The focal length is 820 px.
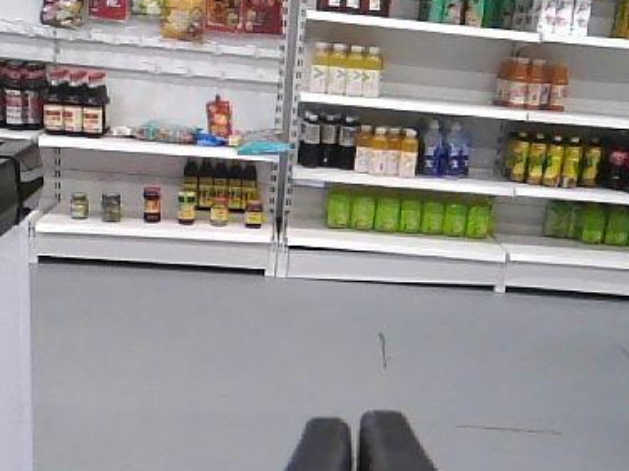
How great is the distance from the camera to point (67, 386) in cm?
217.4

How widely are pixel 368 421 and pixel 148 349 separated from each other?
2373mm

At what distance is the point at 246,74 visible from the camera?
336.5 centimetres

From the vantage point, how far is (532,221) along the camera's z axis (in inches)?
139.92

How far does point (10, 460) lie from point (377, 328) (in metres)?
1.797

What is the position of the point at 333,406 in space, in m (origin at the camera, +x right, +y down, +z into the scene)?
(0.051, 0.455, 2.172)

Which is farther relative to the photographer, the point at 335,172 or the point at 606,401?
the point at 335,172

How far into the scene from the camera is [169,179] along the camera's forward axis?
3443 mm

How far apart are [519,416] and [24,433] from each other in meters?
1.457

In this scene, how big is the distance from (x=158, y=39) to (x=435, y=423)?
6.406ft

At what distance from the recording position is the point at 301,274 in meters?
3.208

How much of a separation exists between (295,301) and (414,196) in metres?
0.745

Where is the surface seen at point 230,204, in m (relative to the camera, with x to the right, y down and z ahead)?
(-0.337, -0.122, 3.339)

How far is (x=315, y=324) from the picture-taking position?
107.63 inches

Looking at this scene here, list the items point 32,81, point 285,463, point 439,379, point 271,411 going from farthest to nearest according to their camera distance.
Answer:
point 32,81
point 439,379
point 271,411
point 285,463

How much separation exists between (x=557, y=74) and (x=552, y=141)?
0.871 ft

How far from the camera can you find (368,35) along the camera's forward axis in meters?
3.342

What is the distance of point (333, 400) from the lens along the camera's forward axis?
2216 millimetres

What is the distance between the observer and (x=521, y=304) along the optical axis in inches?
122.29

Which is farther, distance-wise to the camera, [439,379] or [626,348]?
[626,348]

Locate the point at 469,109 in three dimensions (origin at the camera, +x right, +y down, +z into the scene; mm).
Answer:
(592, -482, 3154)

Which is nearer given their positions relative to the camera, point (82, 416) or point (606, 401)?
point (82, 416)

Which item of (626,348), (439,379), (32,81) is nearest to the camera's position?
(439,379)
